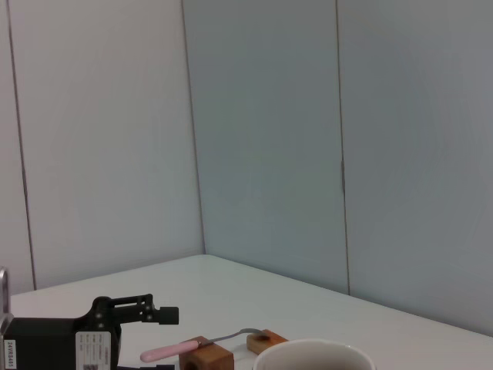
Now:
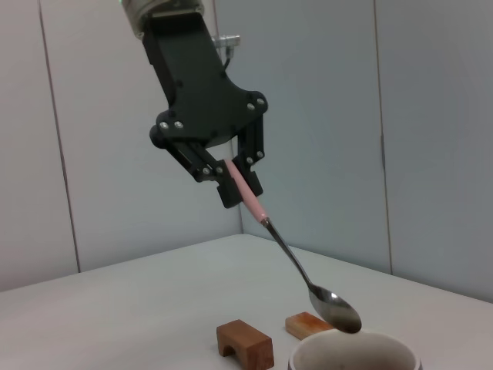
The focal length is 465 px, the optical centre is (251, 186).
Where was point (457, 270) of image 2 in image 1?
[411, 291]
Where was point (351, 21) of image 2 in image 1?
[317, 52]
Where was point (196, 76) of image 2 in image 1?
moved
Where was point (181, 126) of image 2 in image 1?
moved
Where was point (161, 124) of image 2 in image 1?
moved
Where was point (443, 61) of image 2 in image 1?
[400, 93]
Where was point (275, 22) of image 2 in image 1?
[244, 49]
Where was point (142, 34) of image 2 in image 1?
moved
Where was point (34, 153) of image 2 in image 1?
out of view
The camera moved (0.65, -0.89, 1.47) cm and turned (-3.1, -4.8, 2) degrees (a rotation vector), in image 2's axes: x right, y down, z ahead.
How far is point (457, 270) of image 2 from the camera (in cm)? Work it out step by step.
In image 1: (411, 291)
Lens distortion: small
Corrected for the turn = (411, 291) rotated by (3.1, 4.8, -2) degrees = (457, 261)
Parallax in y = 261 - 270 = -9 px, too small to triangulate
Depth by eye ≈ 59.1 cm
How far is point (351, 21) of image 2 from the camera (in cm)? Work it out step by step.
In image 1: (317, 52)
Lens distortion: small
Corrected for the turn = (317, 52) rotated by (3.1, 4.8, -2) degrees = (353, 19)
Parallax in x = 353 - 351 = 2 px, too small to triangulate
Depth by eye ≈ 66.0 cm
